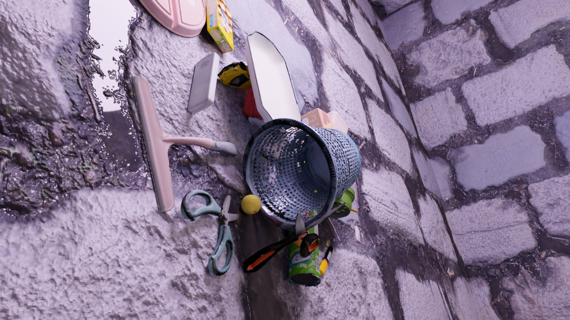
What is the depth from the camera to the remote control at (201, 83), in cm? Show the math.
Opposite edges: (209, 54), (199, 111)
Real size parallel to the image plane ~ 12.0 cm
Size in pixels = sqrt((209 - 199)**2 + (111 - 54)**2) = 58 px
Focal length ~ 410 px
Distance = focal length * real size / size in pixels = 410 * 12.0 / 58 = 84.8 cm
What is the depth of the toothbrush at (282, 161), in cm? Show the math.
Opposite edges: (261, 159), (299, 161)
Real size parallel to the image plane ~ 9.7 cm
Size in pixels = sqrt((299 - 261)**2 + (161 - 159)**2) = 38 px
Distance = focal length * real size / size in pixels = 410 * 9.7 / 38 = 104.7 cm
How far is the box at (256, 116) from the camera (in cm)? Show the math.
Opposite edges: (243, 105), (302, 108)
Real size parallel to the image plane ~ 15.1 cm
Size in pixels = sqrt((302 - 243)**2 + (108 - 105)**2) = 59 px
Distance = focal length * real size / size in pixels = 410 * 15.1 / 59 = 104.9 cm
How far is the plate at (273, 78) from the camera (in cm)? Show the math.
Opposite edges: (254, 31), (265, 123)
Real size parallel to the image plane ~ 21.5 cm
Size in pixels = sqrt((265 - 254)**2 + (123 - 31)**2) = 93 px
Distance = focal length * real size / size in pixels = 410 * 21.5 / 93 = 94.8 cm
